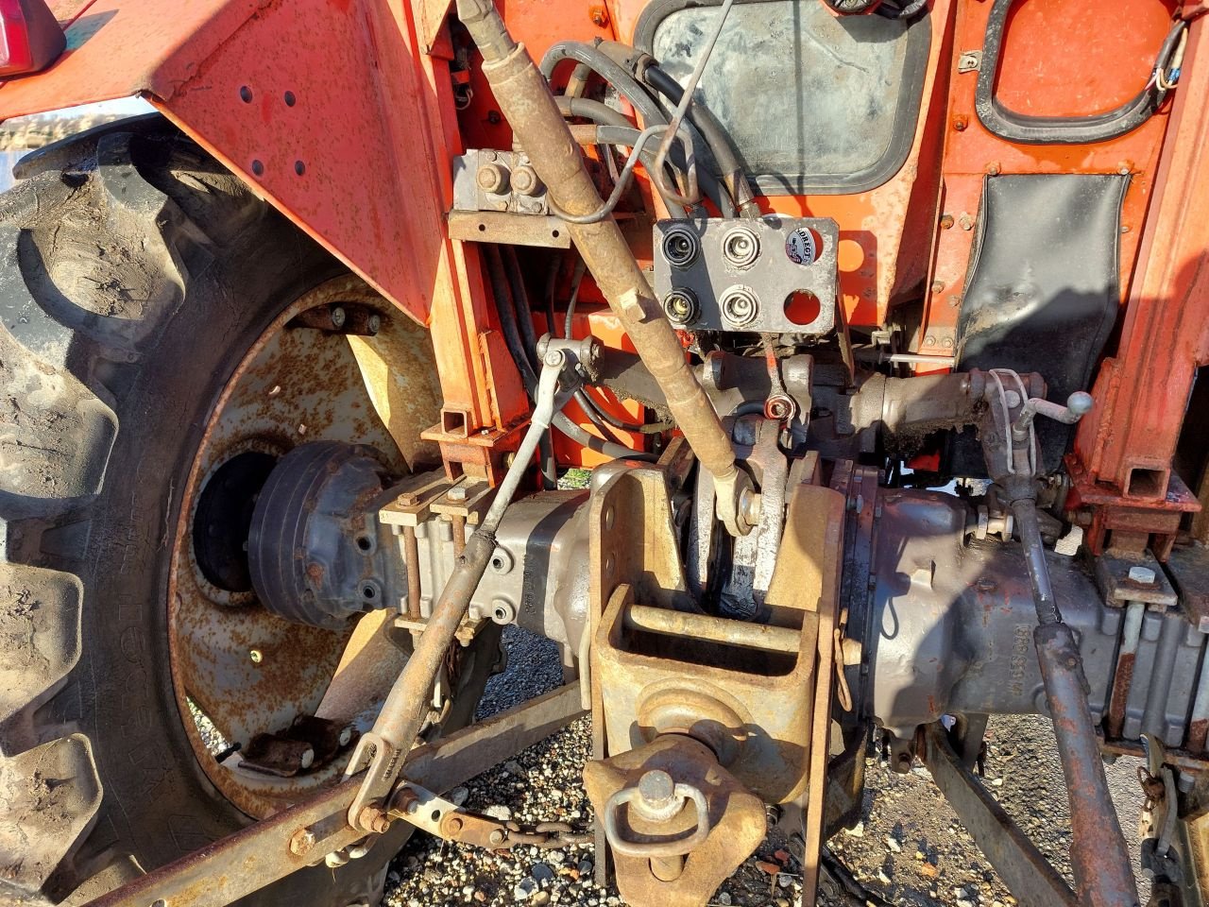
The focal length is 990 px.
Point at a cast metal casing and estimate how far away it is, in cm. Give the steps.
Pixel: (748, 275)
Edges: (655, 265), (836, 280)
Size in pixels = √((836 - 655)² + (280 - 265)²) = 182 px
Physical size ≈ 20.1 cm
Depth = focal length × physical size / size in pixels = 990 × 20.1 / 182 = 109.3 cm
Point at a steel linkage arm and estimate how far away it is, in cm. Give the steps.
Pixel: (446, 621)
Edges: (352, 824), (570, 352)
Size in pixels = √((570 - 352)² + (824 - 352)²) = 520 px
Physical size ≈ 54.3 cm
Depth = focal length × physical size / size in pixels = 990 × 54.3 / 520 = 103.4 cm
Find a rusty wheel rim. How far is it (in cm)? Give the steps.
Pixel: (229, 618)
Edges: (236, 803), (345, 277)
Size in pixels = √((345 - 236)² + (803 - 277)²) = 537 px
Physical size ≈ 73.1 cm
Depth = focal length × physical size / size in pixels = 990 × 73.1 / 537 = 134.8 cm
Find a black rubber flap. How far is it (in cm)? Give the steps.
Pixel: (1041, 288)
Edges: (979, 474), (1065, 174)
Size in pixels = √((1065 - 979)² + (474 - 174)²) = 312 px
Physical size ≈ 36.9 cm
Depth = focal length × physical size / size in pixels = 990 × 36.9 / 312 = 117.1 cm
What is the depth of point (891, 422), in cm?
126.1
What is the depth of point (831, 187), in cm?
118.9
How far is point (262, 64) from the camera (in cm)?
101.1
